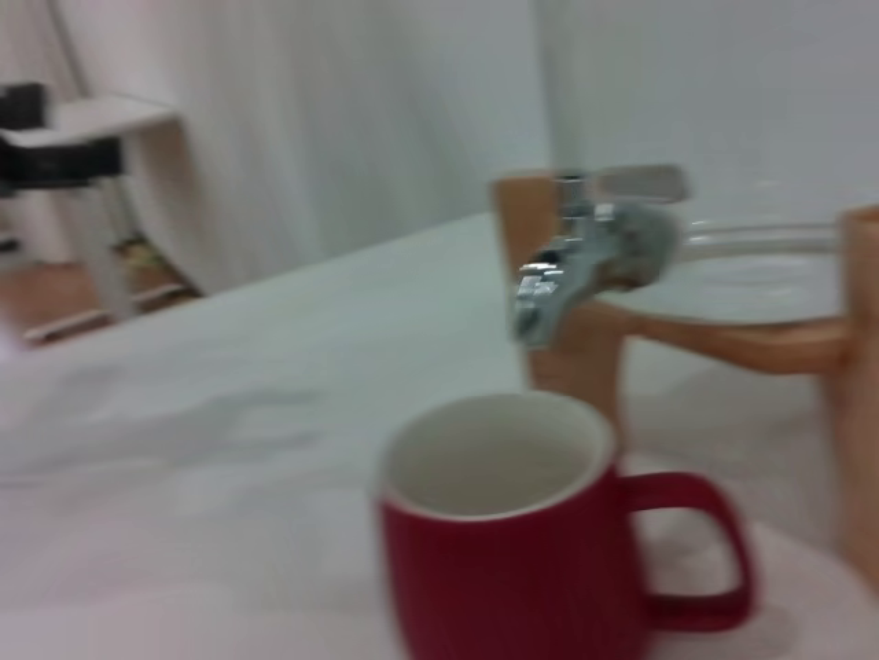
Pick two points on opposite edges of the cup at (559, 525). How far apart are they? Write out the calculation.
Physical size ≈ 12.6 cm
Edges: (382, 525), (742, 525)
Size in the image = 742 - 382 = 360 px
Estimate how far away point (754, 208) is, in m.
0.278
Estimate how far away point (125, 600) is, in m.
0.374
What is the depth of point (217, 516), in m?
0.423
